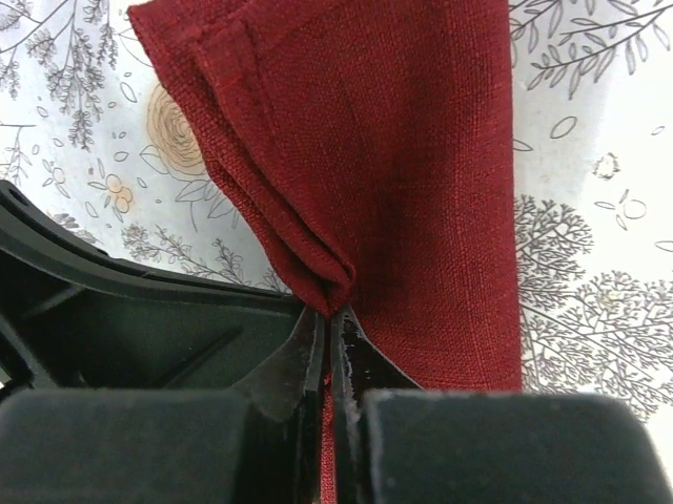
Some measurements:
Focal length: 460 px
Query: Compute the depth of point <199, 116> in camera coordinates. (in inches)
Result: 4.3 in or so.
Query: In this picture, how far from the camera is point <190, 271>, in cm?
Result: The depth is 19.8 cm.
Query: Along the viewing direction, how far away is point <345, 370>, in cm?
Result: About 8.9 cm.
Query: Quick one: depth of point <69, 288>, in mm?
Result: Depth: 119 mm.
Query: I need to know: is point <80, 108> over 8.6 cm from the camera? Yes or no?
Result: Yes.
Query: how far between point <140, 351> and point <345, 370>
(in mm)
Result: Best guess: 72 mm.
